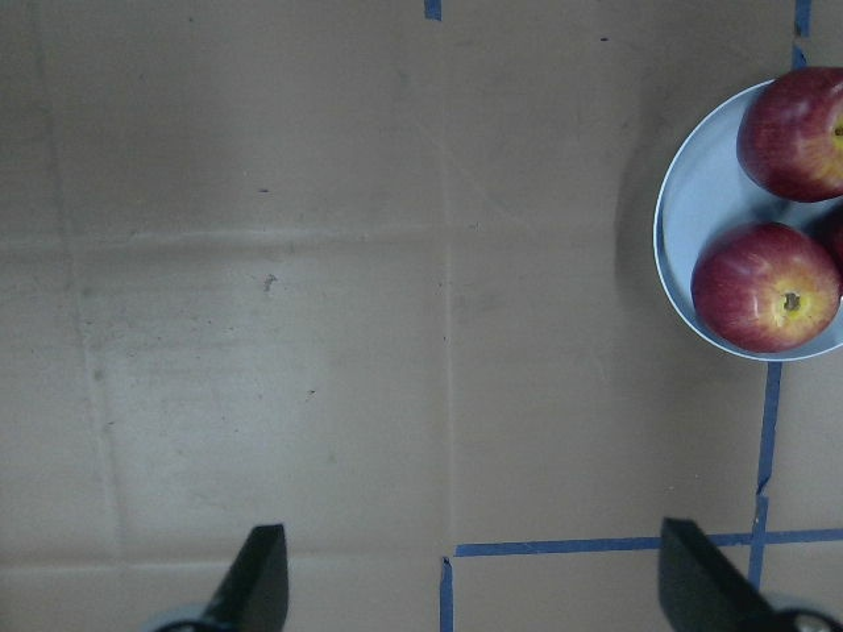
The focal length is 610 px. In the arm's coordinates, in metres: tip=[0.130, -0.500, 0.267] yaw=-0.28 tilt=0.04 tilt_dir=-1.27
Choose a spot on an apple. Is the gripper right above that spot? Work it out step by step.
Apple: at (765, 282)
Spot straight below the gripper: (436, 348)
Error right in the picture ≈ 0.191 m
Error up in the picture ≈ 0.046 m
Picture right, in the arm's axes = (cos(yaw), sin(yaw)) = (cos(-0.28), sin(-0.28)) = (0.961, -0.276)
Picture up, in the arm's axes = (-sin(yaw), cos(yaw)) = (0.276, 0.961)
Move = error right * picture right + error up * picture up = 0.191 * (0.961, -0.276) + 0.046 * (0.276, 0.961) = (0.196, -0.009) m
Target = tip + move = (0.130, -0.500) + (0.196, -0.009) = (0.326, -0.509) m
Distance to move = sqrt(0.196^2 + (-0.009)^2) = 0.196 m
Lined up (within 0.02 m)? 0.196 >= 0.02, so no
